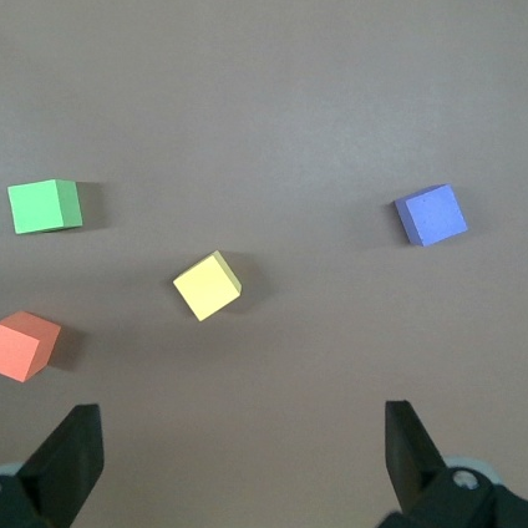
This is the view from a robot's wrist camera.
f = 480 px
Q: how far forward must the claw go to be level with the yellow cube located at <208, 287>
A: Approx. 16.7 in.
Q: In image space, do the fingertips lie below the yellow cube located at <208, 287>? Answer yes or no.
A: Yes.
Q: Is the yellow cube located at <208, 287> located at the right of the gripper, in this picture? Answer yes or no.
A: No.
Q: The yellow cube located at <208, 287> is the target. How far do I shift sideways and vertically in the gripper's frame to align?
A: Left 2.7 in, down 2.2 in.
